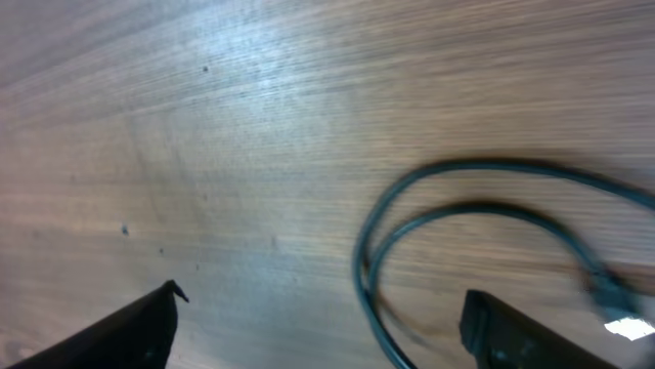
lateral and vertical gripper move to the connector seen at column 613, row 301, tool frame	Right: 0.14 metres, down: 0.04 metres
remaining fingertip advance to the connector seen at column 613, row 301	0.05 metres
